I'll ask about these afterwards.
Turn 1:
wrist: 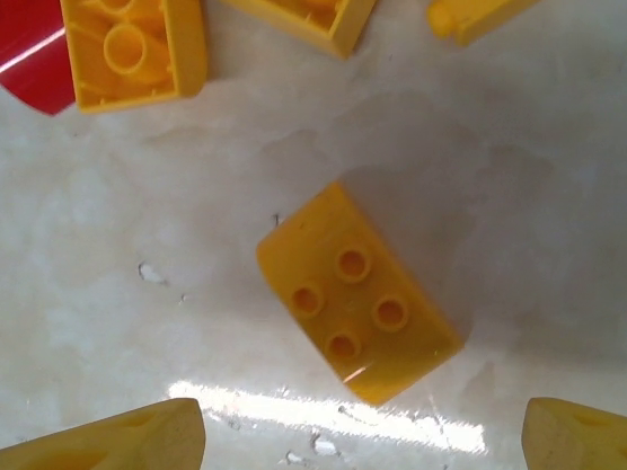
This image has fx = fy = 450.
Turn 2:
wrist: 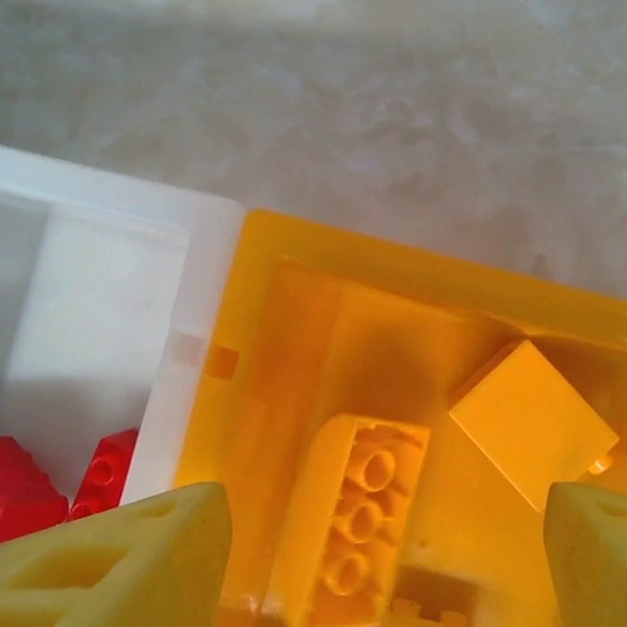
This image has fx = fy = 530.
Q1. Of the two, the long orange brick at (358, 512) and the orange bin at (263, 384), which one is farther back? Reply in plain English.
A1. The long orange brick, by depth.

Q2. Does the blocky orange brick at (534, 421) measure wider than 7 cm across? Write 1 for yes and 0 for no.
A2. 0

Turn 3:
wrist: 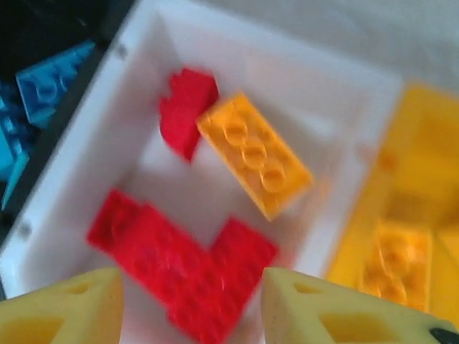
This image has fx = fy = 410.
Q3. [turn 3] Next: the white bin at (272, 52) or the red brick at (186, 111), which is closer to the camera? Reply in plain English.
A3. the white bin

